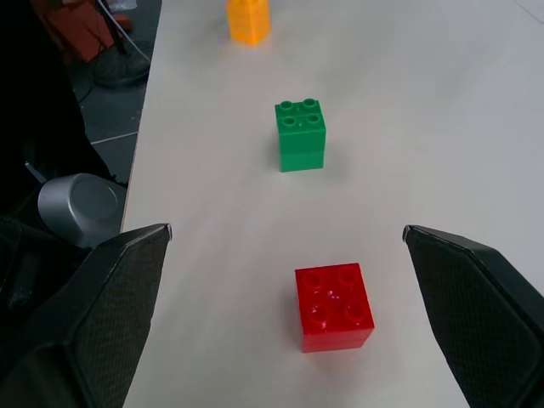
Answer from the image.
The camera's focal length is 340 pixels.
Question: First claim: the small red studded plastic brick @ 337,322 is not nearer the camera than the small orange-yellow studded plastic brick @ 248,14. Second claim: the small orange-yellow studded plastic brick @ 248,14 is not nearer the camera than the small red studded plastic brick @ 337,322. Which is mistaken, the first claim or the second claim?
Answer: The first claim.

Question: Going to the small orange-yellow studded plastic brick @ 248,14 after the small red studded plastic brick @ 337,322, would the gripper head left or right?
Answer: Left.

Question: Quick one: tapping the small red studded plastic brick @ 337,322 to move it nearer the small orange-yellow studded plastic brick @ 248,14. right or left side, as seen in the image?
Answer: Right.

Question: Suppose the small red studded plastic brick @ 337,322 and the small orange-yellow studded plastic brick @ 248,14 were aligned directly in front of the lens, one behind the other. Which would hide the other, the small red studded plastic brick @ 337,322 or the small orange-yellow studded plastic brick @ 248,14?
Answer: The small red studded plastic brick.

